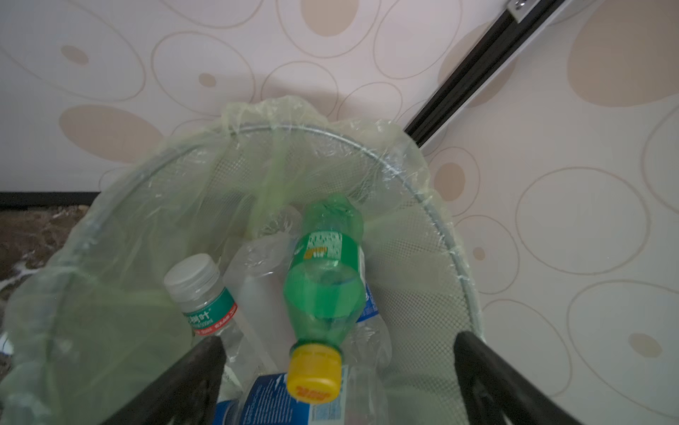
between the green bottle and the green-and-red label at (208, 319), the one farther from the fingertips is the green-and-red label.
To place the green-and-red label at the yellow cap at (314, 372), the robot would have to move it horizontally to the right in the image.
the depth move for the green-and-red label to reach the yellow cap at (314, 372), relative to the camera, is closer
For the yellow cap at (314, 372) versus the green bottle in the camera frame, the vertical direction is down.
